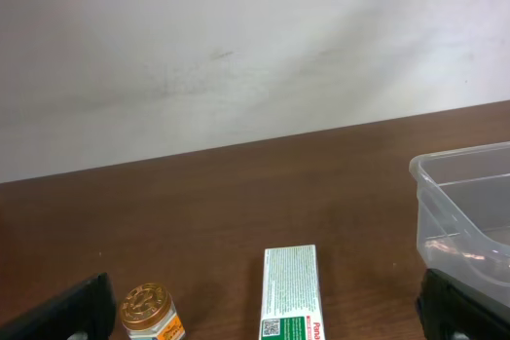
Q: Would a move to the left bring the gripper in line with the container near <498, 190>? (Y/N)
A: N
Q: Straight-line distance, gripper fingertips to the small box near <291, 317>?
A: ~16.9 centimeters
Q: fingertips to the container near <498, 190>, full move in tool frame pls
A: 22.4 centimeters to the right, 7.5 centimeters down and 19.8 centimeters forward
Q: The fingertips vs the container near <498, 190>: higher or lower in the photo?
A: lower
